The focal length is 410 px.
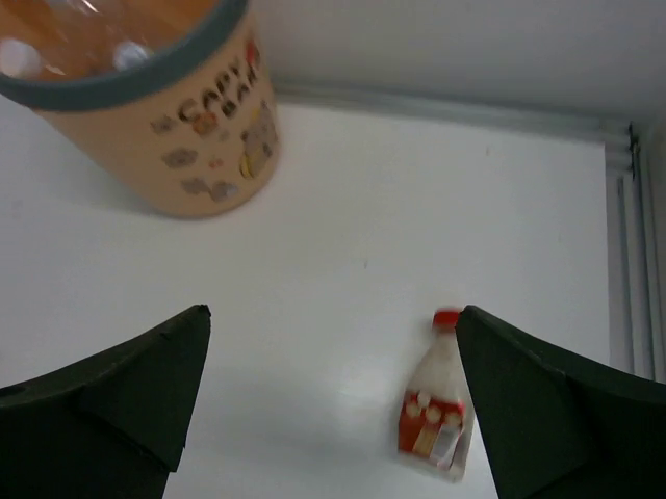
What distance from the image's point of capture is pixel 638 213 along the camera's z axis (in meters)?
0.496

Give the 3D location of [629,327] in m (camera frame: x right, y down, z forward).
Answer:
(0.315, 0.080, 0.443)

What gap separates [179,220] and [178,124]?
199mm

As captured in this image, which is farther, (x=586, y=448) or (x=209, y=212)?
(x=209, y=212)

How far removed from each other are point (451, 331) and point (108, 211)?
452mm

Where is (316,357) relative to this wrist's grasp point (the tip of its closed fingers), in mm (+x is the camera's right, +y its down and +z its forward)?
(-23, 90, 297)

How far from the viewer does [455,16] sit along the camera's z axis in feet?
1.569

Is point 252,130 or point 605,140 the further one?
point 605,140

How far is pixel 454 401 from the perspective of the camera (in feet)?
1.169

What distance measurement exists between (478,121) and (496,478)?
0.525 meters

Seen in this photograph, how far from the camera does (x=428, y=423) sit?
35.8cm

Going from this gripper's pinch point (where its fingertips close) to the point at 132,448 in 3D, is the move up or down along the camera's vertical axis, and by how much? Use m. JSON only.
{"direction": "down", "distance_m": 0.022}

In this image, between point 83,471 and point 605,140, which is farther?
point 605,140

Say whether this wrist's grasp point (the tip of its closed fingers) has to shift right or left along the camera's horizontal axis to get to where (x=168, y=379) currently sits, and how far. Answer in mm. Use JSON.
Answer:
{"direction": "left", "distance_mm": 44}

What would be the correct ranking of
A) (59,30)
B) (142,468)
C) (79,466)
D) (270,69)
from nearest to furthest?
(79,466), (142,468), (59,30), (270,69)

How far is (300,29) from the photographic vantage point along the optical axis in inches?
21.19

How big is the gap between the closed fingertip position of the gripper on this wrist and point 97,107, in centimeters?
26.6

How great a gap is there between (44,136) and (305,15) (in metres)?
0.413

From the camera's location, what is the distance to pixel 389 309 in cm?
45.9

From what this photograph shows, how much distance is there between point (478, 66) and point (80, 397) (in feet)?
1.909

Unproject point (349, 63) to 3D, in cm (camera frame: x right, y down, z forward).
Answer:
(1.2, -26.8, 57.2)

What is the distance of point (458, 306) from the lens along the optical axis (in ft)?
1.495

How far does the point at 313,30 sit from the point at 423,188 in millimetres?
255

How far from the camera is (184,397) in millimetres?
123

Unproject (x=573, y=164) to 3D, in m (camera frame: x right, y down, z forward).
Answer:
(0.294, -0.113, 0.511)

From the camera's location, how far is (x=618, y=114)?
0.551 meters

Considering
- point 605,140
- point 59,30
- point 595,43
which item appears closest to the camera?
point 59,30
